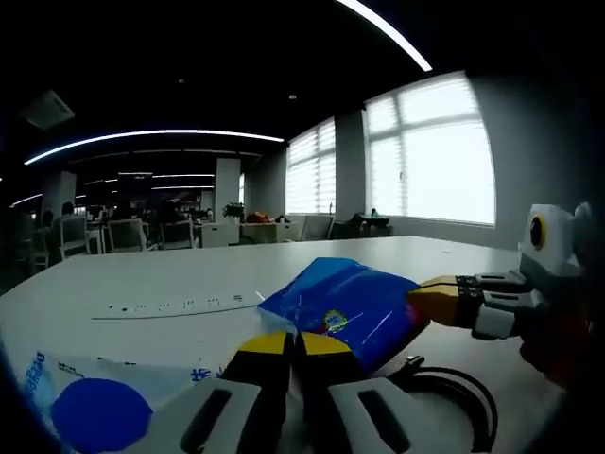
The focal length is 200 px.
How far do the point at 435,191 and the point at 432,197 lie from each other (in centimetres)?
7.5

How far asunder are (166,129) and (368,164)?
386.8cm

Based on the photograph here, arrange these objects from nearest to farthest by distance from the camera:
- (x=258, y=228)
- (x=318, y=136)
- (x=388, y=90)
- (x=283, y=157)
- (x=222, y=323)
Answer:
(x=222, y=323) → (x=388, y=90) → (x=258, y=228) → (x=318, y=136) → (x=283, y=157)

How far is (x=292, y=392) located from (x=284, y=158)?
5.234 meters

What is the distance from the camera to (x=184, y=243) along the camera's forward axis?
2.290 m

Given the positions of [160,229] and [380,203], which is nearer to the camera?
[160,229]

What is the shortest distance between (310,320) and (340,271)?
2.08 inches

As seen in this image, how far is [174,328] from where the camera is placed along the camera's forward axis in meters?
0.204

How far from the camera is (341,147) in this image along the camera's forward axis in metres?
3.078

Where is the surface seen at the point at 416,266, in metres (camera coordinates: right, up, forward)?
(0.360, -0.083, 0.541)

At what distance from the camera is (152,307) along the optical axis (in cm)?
24.4

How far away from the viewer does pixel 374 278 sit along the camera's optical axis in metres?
0.166

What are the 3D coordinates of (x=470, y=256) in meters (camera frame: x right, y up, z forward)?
(0.752, -0.077, 0.644)

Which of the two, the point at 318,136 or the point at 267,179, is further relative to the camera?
the point at 267,179

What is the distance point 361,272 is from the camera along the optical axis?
0.173 meters

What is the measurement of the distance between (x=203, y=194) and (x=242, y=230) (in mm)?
3096

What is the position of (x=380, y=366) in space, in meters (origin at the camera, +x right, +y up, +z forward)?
(0.063, -0.100, 0.126)

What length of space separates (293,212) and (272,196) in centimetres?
115.3

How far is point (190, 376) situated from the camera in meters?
0.119

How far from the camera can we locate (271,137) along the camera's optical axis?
424.6cm

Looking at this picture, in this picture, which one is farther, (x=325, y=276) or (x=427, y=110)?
(x=427, y=110)

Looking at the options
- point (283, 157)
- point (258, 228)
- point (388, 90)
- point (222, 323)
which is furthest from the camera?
point (283, 157)

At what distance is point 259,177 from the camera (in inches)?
224.12
